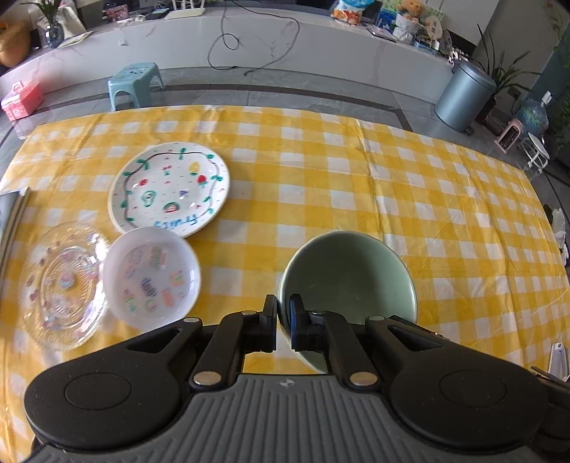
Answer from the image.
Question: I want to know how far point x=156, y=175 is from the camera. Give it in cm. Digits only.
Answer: 28.9

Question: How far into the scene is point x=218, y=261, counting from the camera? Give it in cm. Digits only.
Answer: 25.7

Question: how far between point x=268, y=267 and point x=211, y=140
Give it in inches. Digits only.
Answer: 7.7

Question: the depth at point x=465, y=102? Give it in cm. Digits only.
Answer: 106.2

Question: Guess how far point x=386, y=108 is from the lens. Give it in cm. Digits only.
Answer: 117.2

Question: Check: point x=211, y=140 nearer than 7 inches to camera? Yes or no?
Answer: No

